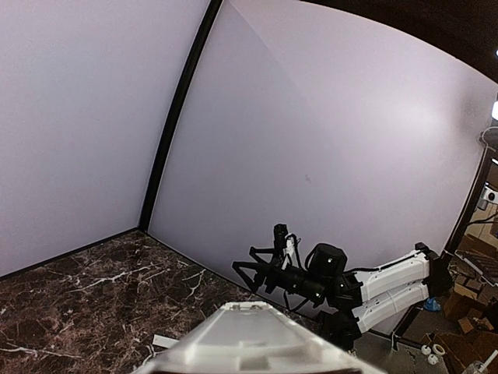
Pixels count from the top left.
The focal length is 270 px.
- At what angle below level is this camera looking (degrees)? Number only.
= 13
